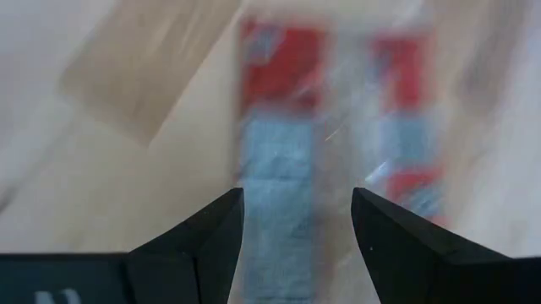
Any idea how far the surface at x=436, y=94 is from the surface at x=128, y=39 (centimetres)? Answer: 16.6
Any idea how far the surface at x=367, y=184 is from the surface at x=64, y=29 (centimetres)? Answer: 15.7
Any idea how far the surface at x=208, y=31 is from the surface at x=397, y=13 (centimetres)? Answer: 10.8
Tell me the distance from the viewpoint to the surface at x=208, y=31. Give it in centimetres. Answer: 13.1
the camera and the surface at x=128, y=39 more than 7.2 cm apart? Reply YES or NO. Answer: YES.
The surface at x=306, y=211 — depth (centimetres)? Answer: 13.1
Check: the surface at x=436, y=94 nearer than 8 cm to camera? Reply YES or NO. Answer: NO.
